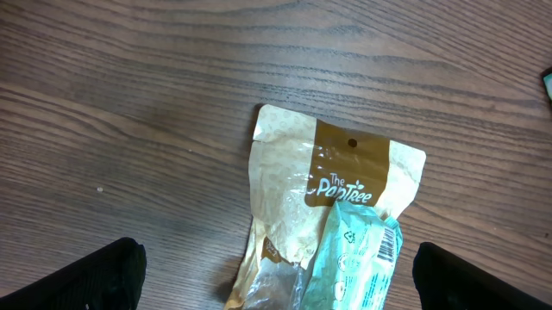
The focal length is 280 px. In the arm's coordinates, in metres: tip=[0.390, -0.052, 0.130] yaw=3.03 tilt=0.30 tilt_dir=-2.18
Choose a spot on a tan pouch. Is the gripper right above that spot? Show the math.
Tan pouch: pixel (321, 163)
Going straight down, the gripper lands at: (253, 174)
Offset right in the picture ≈ 0.047 m
Offset up in the picture ≈ 0.007 m
Picture right, in the arm's axes = (cos(yaw), sin(yaw)) = (cos(3.03), sin(3.03)) = (-0.994, 0.111)
Picture up, in the arm's axes = (-sin(yaw), cos(yaw)) = (-0.111, -0.994)
Move = offset right * picture right + offset up * picture up = 0.047 * (-0.994, 0.111) + 0.007 * (-0.111, -0.994) = (-0.047, -0.002) m
Goal = tip + move = (0.390, -0.052) + (-0.047, -0.002) = (0.343, -0.054) m
Length of the move = sqrt((-0.047)^2 + (-0.002)^2) = 0.047 m
Lined up (within 0.02 m)? 0.047 >= 0.02, so no
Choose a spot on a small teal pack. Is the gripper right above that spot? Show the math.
Small teal pack: pixel (360, 244)
Going straight down, the gripper lands at: (253, 174)
Offset right in the picture ≈ 0.075 m
Offset up in the picture ≈ -0.049 m
Picture right, in the arm's axes = (cos(yaw), sin(yaw)) = (cos(3.03), sin(3.03)) = (-0.994, 0.111)
Picture up, in the arm's axes = (-sin(yaw), cos(yaw)) = (-0.111, -0.994)
Move = offset right * picture right + offset up * picture up = 0.075 * (-0.994, 0.111) + (-0.049) * (-0.111, -0.994) = (-0.069, 0.057) m
Goal = tip + move = (0.390, -0.052) + (-0.069, 0.057) = (0.321, 0.005) m
Length of the move = sqrt((-0.069)^2 + 0.057^2) = 0.089 m
Lined up (within 0.02 m)? 0.089 >= 0.02, so no
